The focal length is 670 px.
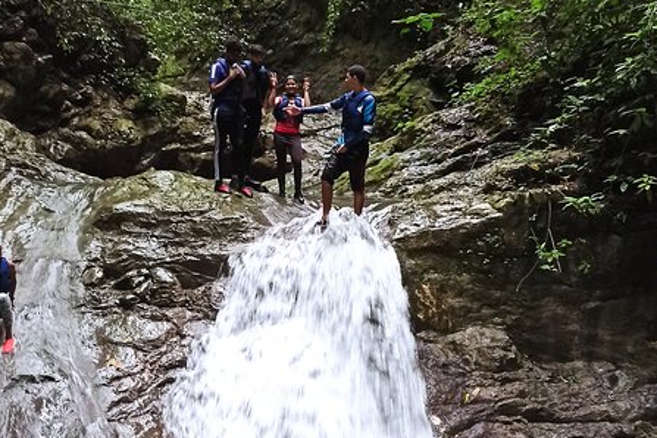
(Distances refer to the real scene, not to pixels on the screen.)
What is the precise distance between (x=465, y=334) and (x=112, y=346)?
3678 millimetres

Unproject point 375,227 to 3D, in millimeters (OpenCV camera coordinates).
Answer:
(553, 97, 8024)

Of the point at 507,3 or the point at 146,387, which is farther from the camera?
the point at 507,3

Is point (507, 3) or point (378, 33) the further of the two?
point (378, 33)

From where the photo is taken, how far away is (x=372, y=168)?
11239 mm

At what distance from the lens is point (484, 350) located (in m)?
7.10

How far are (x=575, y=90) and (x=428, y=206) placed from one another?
2443 mm

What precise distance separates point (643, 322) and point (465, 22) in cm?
778

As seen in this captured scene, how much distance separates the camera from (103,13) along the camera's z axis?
13.9 meters

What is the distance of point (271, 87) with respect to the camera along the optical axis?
8.89 metres

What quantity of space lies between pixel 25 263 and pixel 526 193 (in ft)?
18.7

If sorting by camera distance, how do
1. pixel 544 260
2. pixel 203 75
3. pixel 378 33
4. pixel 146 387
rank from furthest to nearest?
pixel 203 75 > pixel 378 33 > pixel 544 260 > pixel 146 387

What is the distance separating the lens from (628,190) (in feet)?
24.8

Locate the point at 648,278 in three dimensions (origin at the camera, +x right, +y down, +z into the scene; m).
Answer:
(3.44, 0.64, 7.48)

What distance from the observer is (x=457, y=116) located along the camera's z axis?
11.0 metres

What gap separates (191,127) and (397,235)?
751 cm

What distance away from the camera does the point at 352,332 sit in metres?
7.01

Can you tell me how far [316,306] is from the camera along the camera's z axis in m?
7.23

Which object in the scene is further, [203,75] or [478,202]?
[203,75]

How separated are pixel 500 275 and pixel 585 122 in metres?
2.20

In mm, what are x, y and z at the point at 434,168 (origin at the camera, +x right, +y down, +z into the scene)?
(1591, -769, 10264)

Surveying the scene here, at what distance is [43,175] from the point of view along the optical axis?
1086cm

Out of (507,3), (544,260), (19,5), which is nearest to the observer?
(544,260)
